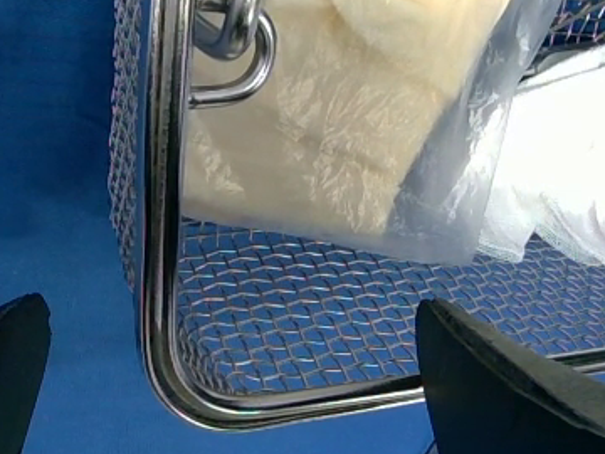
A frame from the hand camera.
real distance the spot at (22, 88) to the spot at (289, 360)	8.8 cm
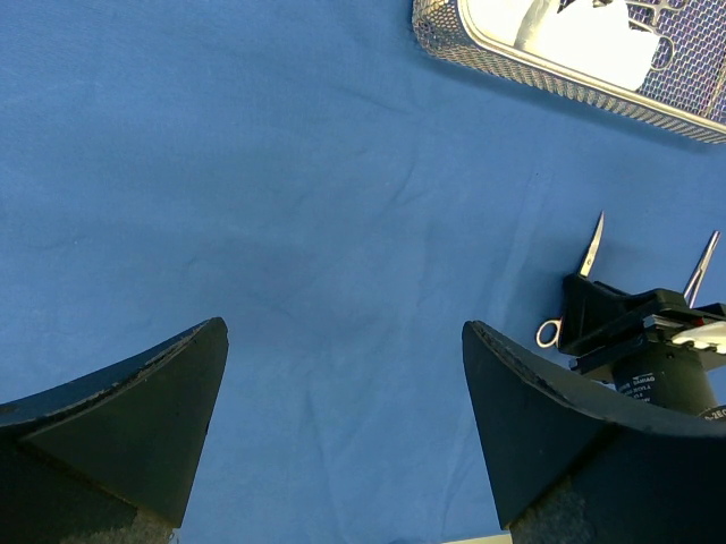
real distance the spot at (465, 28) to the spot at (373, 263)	16.4 cm
